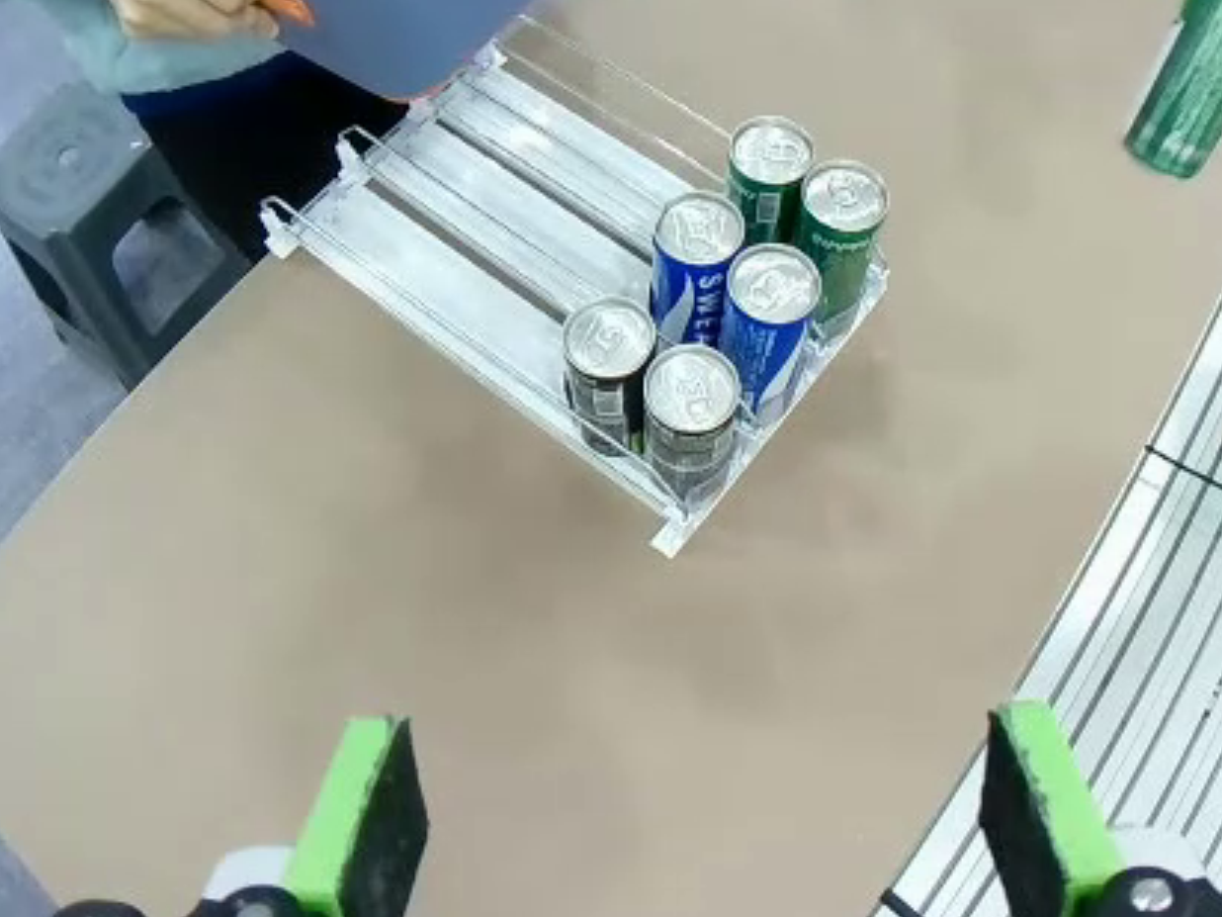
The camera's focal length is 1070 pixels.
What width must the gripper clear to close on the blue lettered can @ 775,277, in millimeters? Just about 47 mm.
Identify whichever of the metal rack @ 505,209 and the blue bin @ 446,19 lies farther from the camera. It would be the metal rack.
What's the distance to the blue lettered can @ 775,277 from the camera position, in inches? That's 23.1 in.
